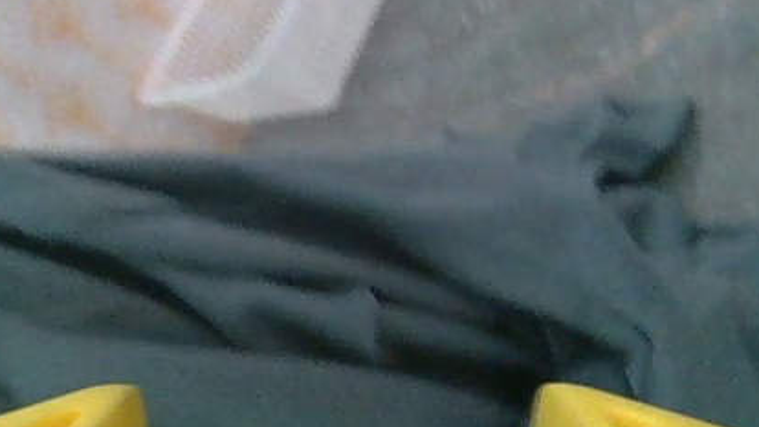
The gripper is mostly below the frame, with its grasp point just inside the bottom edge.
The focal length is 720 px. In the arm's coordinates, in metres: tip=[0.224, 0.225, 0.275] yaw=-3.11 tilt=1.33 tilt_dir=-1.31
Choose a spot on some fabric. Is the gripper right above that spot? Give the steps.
Fabric: at (340, 328)
Where the gripper would land: below the image
Gap right in the image ≈ -0.030 m
Gap up in the image ≈ 0.039 m
Image right, in the arm's axes = (cos(yaw), sin(yaw)) = (cos(-3.11), sin(-3.11)) = (-1.000, -0.032)
Image up, in the arm's axes = (-sin(yaw), cos(yaw)) = (0.032, -1.000)
Move = gap right × image right + gap up × image up = -0.030 × (-1.000, -0.032) + 0.039 × (0.032, -1.000) = (0.031, -0.038) m
New position = tip + move = (0.224, 0.225) + (0.031, -0.038) = (0.255, 0.187) m
Distance to move = √(0.031² + (-0.038)²) = 0.049 m
Lined up (within 0.02 m)? 0.049 ≥ 0.02, so no
